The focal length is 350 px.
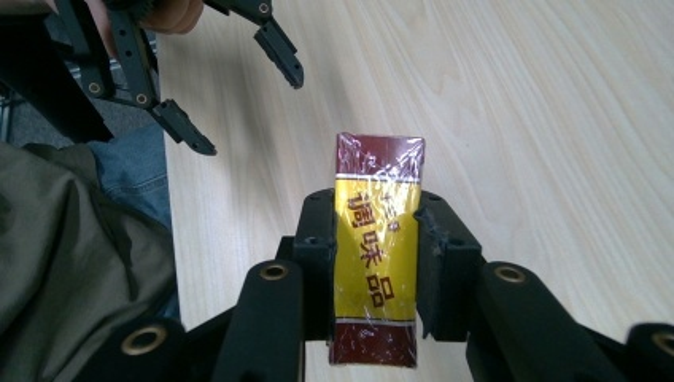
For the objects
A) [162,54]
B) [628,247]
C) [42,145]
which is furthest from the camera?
[42,145]

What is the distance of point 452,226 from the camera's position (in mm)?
80

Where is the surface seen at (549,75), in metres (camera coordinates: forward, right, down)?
(0.287, 0.178, -0.096)

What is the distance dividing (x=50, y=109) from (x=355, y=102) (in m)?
0.416

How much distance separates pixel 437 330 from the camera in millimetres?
77

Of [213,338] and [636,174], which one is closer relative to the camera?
[213,338]

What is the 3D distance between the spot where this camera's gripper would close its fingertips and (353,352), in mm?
43

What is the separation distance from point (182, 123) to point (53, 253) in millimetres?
205

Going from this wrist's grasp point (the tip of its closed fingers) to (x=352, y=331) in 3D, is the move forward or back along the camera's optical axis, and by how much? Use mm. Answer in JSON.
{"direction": "back", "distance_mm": 24}

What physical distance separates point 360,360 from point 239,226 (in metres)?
0.194

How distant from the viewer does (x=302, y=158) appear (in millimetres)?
280

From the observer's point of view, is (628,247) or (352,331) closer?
(352,331)

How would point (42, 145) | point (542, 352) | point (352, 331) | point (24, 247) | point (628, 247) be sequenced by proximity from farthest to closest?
point (42, 145)
point (24, 247)
point (628, 247)
point (352, 331)
point (542, 352)

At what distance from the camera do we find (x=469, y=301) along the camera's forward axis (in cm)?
7.4

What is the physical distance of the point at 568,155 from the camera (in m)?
0.261

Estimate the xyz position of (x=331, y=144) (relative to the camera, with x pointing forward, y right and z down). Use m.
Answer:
(0.282, -0.004, -0.038)

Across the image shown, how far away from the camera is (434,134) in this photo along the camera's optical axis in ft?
0.910

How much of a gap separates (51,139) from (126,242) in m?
1.087

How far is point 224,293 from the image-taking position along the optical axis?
0.810ft

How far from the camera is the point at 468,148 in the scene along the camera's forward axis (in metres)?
0.270

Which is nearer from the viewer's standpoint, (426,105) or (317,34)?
(426,105)

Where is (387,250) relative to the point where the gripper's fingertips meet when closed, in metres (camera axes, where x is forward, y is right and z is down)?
(-0.023, 0.004, 0.009)

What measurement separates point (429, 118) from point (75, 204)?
32.9 centimetres

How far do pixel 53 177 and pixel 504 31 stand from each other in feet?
1.415

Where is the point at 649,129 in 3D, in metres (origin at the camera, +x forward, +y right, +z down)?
(0.262, 0.239, -0.047)

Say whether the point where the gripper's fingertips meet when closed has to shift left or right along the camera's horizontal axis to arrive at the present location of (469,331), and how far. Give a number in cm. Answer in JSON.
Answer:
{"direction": "right", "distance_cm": 2.0}

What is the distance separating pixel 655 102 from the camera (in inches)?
10.61
